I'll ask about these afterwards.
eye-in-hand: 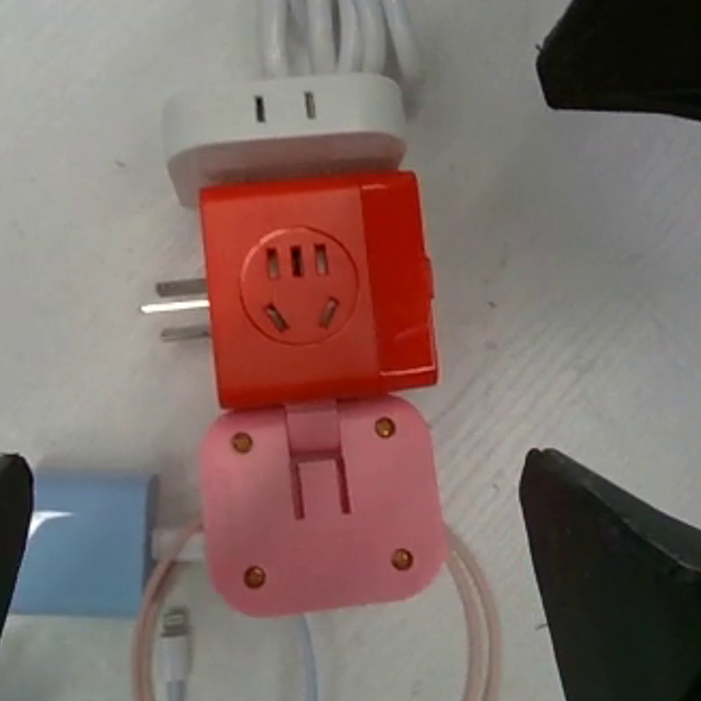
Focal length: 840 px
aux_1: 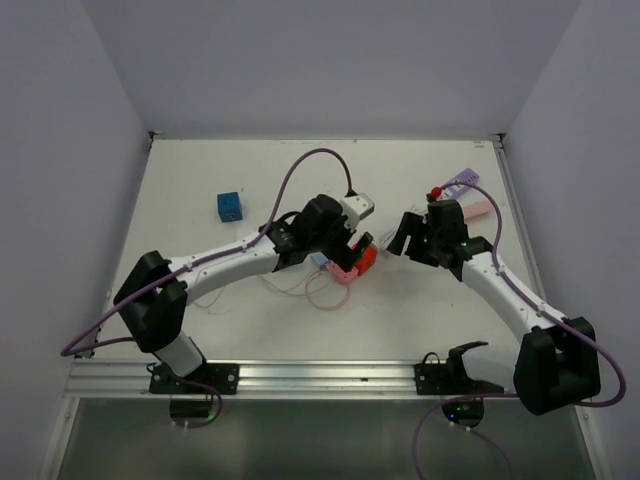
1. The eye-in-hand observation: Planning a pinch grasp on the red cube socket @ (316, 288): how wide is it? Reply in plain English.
To grasp the red cube socket @ (316, 288), the gripper must open about 58mm.
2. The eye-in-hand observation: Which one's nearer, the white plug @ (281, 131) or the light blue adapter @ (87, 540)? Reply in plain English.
Looking at the white plug @ (281, 131) and the light blue adapter @ (87, 540), what sits nearer the lens is the white plug.
